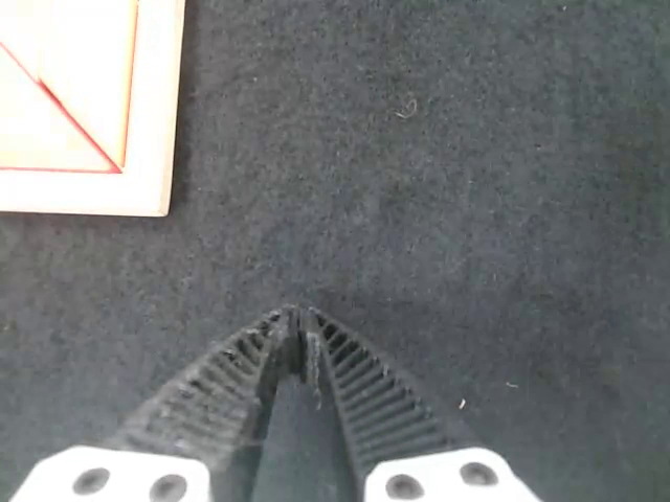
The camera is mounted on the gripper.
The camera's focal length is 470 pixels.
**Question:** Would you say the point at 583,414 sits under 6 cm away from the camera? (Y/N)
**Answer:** N

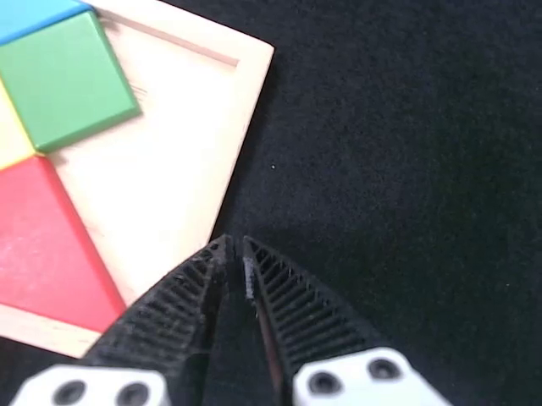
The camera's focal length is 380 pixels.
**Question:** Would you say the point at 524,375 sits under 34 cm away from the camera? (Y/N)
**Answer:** Y

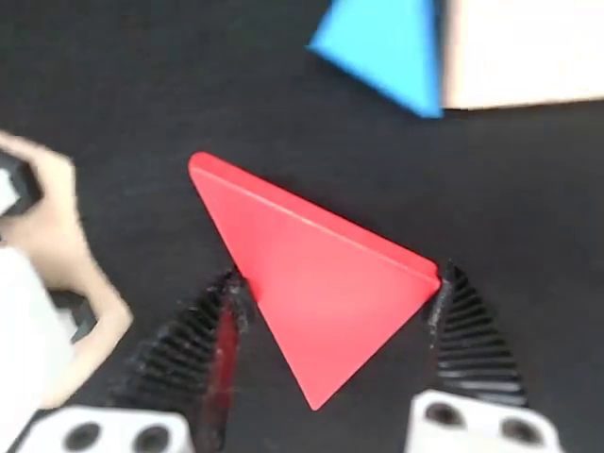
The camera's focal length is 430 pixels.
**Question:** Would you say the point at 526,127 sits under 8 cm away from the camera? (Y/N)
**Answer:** N

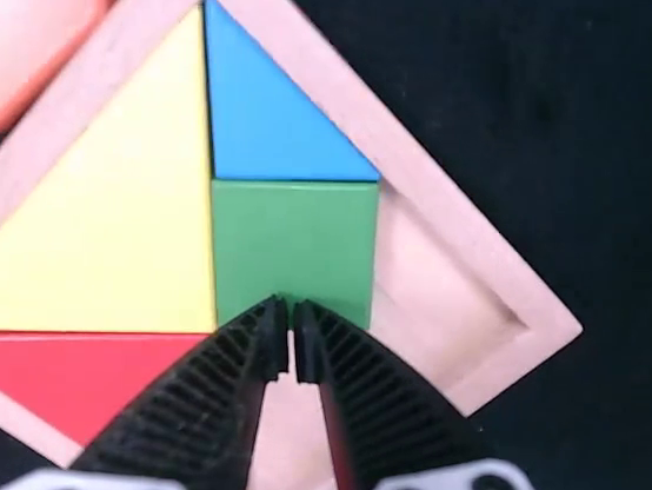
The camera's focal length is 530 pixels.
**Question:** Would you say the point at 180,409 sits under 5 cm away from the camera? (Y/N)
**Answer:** N

